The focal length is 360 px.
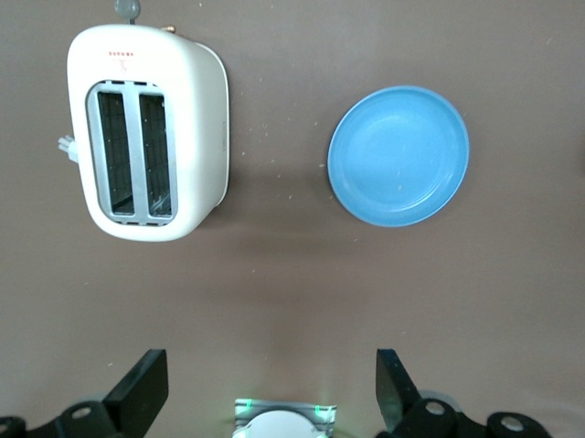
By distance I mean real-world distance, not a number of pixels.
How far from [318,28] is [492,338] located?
0.59 m

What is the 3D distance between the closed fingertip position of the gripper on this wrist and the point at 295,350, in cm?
50.7

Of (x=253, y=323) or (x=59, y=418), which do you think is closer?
(x=59, y=418)

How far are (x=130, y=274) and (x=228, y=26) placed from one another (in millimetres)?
414

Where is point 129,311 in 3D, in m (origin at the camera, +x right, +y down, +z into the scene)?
(-0.292, 0.156, 0.618)

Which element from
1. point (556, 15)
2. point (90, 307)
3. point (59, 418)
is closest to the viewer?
point (59, 418)

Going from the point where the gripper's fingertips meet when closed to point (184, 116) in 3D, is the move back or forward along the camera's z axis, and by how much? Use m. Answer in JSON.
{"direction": "forward", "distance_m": 0.185}

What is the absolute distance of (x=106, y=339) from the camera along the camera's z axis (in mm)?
639

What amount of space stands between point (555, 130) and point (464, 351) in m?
0.40

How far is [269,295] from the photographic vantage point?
1.979 feet

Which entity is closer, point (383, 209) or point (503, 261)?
point (383, 209)

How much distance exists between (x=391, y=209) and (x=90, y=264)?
0.50 meters

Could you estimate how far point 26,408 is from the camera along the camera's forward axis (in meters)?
0.70

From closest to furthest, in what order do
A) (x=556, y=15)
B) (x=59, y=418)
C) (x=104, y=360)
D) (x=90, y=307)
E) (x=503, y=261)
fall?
(x=59, y=418), (x=556, y=15), (x=503, y=261), (x=90, y=307), (x=104, y=360)

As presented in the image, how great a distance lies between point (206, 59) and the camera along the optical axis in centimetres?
40.1

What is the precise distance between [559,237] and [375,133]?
1.145ft

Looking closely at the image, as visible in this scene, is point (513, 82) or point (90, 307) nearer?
point (513, 82)

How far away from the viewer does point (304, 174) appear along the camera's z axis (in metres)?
0.53

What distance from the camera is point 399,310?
2.000 ft

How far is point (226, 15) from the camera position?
0.46 meters

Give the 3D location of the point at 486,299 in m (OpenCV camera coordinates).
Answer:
(0.326, 0.131, 0.601)

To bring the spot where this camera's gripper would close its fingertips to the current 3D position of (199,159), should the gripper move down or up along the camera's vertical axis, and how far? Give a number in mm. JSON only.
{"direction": "up", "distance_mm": 130}

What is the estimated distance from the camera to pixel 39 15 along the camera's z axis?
1.524 ft

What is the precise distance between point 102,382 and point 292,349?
1.229 feet

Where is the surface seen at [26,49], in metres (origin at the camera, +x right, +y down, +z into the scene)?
(-0.366, -0.236, 0.478)

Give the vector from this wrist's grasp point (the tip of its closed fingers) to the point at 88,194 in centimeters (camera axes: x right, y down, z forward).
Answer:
(-21.3, -9.3, 21.4)

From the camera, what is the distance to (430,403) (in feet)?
0.35
